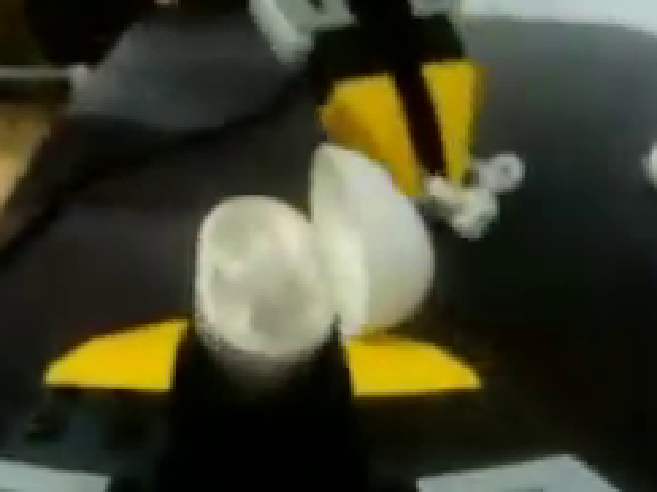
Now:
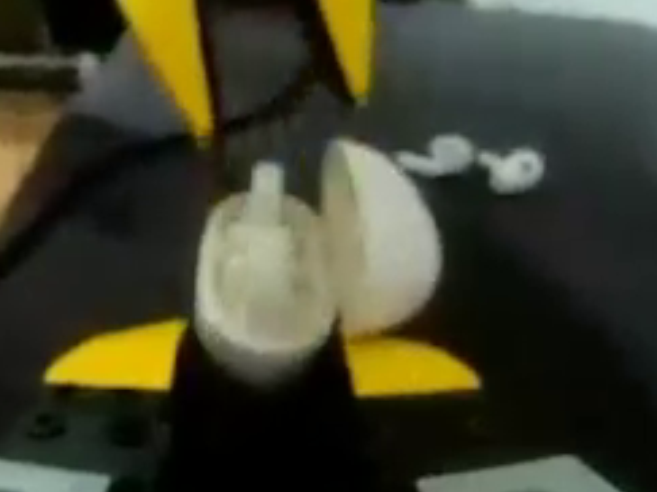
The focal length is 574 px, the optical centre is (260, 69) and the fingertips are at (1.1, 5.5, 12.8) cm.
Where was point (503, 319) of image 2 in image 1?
[495, 319]
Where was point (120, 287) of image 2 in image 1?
[114, 288]
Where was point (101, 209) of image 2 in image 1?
[94, 214]
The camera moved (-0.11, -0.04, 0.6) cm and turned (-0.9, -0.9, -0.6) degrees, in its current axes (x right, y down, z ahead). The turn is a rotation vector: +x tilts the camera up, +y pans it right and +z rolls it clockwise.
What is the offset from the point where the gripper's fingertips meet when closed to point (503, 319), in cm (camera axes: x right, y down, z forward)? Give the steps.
Match in image 1: (495, 319)
Lens distortion: too large to triangulate
Depth by eye ≈ 13.8 cm
Right of the camera ≈ 6.7 cm
Down from the camera ≈ 6.9 cm
Offset = (right, down, depth) - fingertips = (6.7, 6.9, 13.8) - (1.1, 5.5, 12.8) = (5.6, 1.4, 1.0) cm
Is that point where the fingertips would close? no
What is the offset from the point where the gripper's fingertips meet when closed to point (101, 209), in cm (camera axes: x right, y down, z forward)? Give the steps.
Match in image 1: (94, 214)
Lens distortion: small
Corrected for the turn = (94, 214) rotated by (0.9, 0.9, 0.6) degrees = (103, 202)
Parallax in y = 202 - 209 = -7 px, too small to triangulate
Depth by eye ≈ 19.4 cm
Right of the camera ≈ -5.6 cm
Down from the camera ≈ 5.0 cm
Offset = (right, down, depth) - fingertips = (-5.6, 5.0, 19.4) - (1.1, 5.5, 12.8) = (-6.7, -0.5, 6.6) cm
Is that point where the fingertips would close? no
